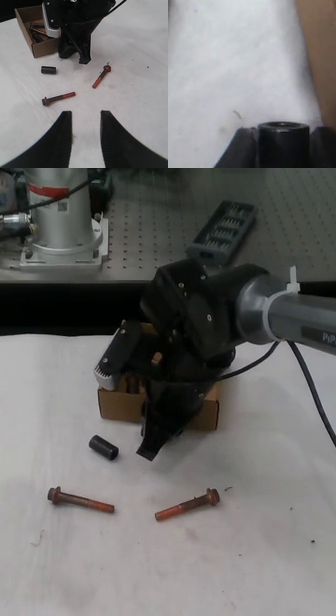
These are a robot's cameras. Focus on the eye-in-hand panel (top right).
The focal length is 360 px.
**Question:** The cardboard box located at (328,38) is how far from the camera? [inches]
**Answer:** 3.9

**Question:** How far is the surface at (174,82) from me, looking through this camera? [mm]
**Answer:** 127

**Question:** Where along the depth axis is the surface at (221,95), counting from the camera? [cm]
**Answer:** 12.8

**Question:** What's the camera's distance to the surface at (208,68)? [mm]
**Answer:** 127

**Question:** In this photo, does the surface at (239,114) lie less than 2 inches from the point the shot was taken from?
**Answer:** no

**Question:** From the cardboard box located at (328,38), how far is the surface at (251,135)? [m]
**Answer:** 0.036

